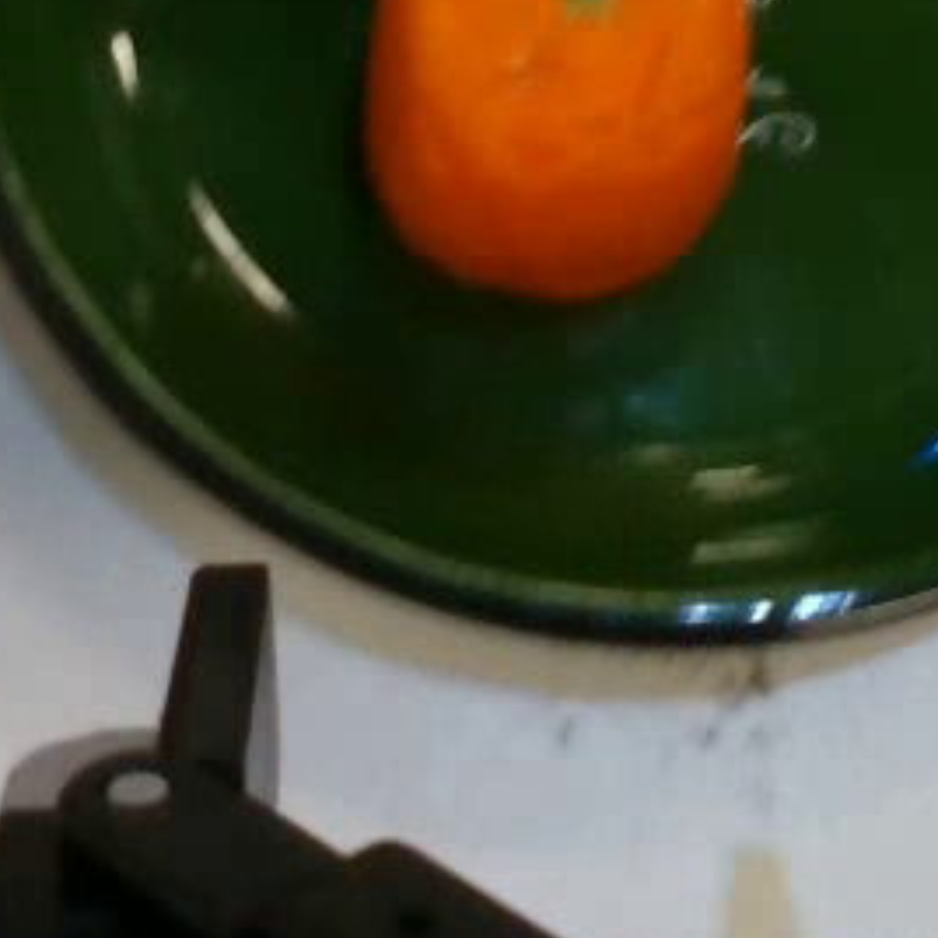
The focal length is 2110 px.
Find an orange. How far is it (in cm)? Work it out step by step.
Position in the image: (558, 78)
Edges: (372, 45), (743, 98)
Apparent size = sqrt((743 - 372)^2 + (98 - 45)^2) = 375 px
Real size: about 5.5 cm
Distance = focal length * real size / apparent size = 2110 * 5.5 / 375 = 30.9 cm
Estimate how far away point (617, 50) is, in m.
0.302
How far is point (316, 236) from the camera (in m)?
0.345
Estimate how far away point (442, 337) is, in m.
0.339
